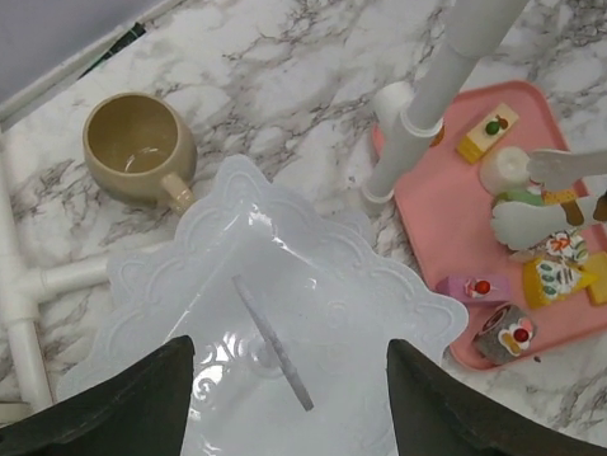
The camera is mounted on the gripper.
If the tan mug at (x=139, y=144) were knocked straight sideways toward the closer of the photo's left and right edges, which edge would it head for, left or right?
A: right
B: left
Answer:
B
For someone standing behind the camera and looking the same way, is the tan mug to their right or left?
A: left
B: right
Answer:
A
